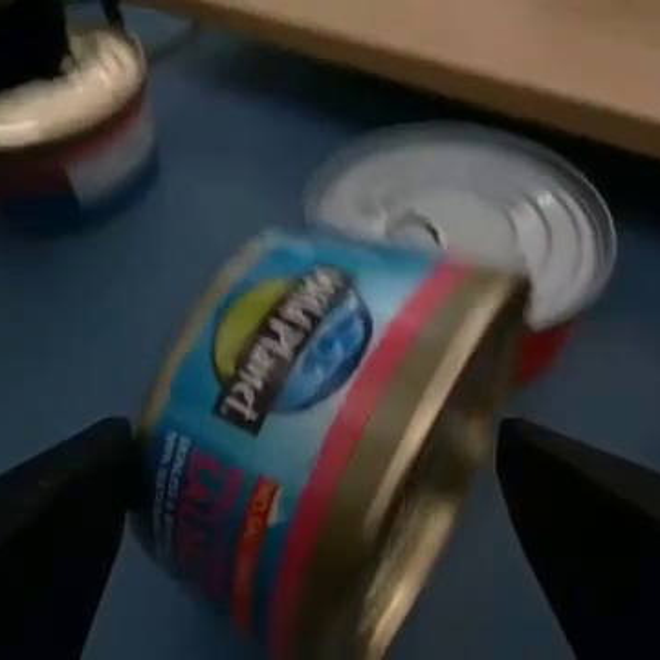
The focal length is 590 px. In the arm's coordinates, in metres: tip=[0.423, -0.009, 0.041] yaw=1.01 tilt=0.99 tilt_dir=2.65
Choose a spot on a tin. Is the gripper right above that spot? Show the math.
Tin: pixel (318, 428)
Spot straight below the gripper: (319, 433)
Offset right in the image ≈ 0.001 m
Offset up in the image ≈ -0.013 m
Image right, in the arm's axes = (cos(yaw), sin(yaw)) = (cos(1.01), sin(1.01)) = (0.532, 0.847)
Image up, in the arm's axes = (-sin(yaw), cos(yaw)) = (-0.847, 0.532)
Move = offset right × image right + offset up × image up = 0.001 × (0.532, 0.847) + (-0.013) × (-0.847, 0.532) = (0.012, -0.006) m
Target = tip + move = (0.423, -0.009) + (0.012, -0.006) = (0.435, -0.015) m
Length of the move = √(0.012² + (-0.006)²) = 0.013 m
Lined up (within 0.02 m)? 0.013 < 0.02, so yes
